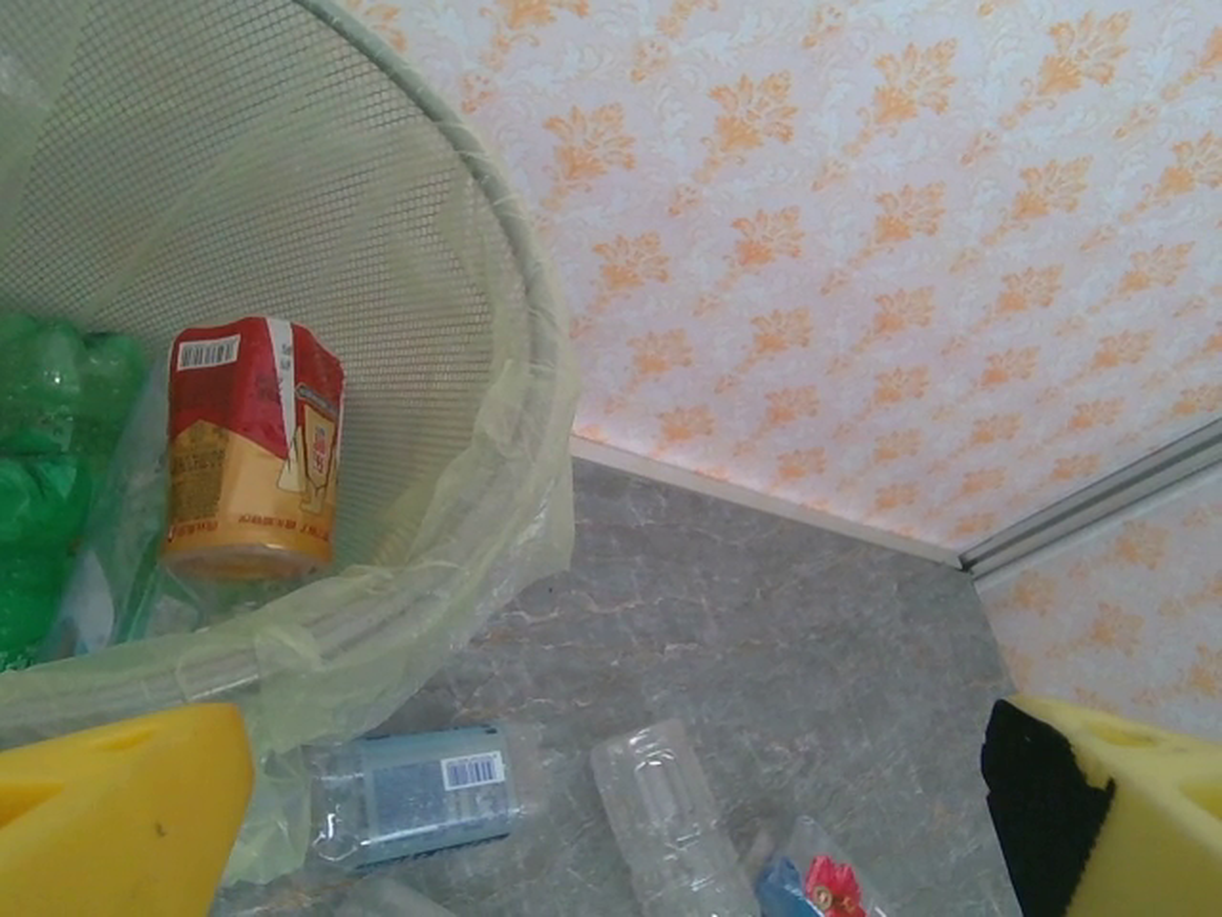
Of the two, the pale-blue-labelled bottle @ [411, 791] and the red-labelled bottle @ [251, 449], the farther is the pale-blue-labelled bottle.
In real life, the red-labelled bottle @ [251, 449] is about 9.6 cm long.
